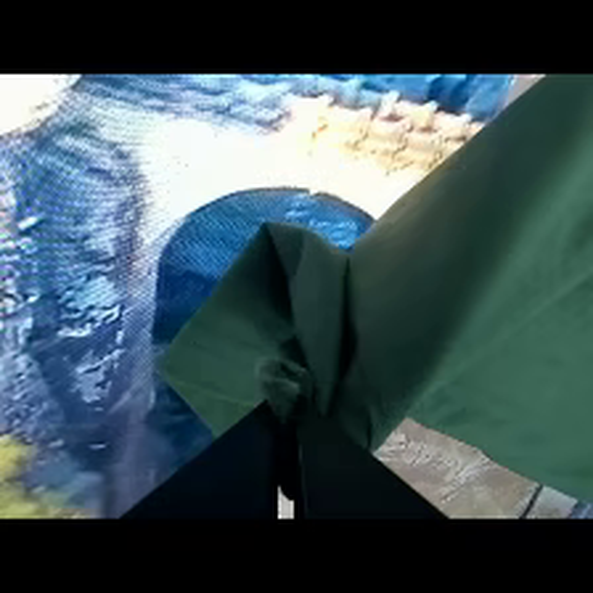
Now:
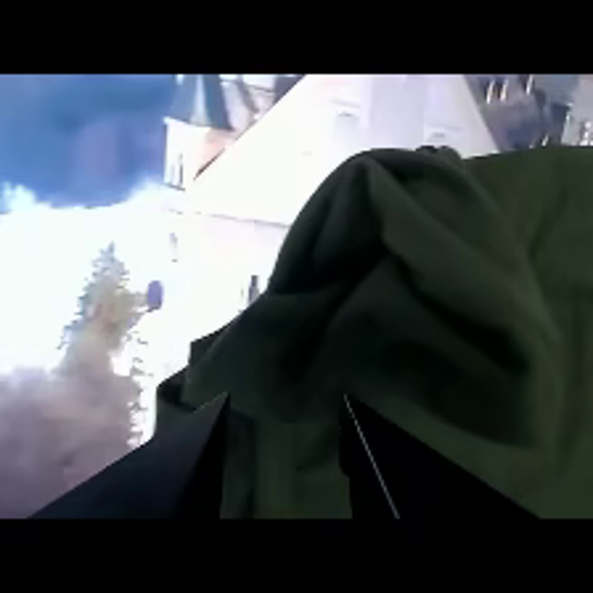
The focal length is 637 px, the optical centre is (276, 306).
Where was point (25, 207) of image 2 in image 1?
out of view
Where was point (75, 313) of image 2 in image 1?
out of view
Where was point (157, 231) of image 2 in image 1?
out of view
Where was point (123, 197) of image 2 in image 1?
out of view
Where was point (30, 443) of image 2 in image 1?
out of view
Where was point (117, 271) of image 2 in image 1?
out of view
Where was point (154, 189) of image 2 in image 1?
out of view
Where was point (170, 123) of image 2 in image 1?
out of view
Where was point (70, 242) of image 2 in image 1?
out of view
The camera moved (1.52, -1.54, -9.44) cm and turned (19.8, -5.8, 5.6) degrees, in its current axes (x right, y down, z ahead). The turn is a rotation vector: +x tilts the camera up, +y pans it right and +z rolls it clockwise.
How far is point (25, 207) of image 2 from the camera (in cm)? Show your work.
Match in image 1: out of view, so can't triangulate
Estimated depth ~ 28.4 cm
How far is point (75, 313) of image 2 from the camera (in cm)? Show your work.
Match in image 1: out of view, so can't triangulate
Estimated depth ~ 29.9 cm
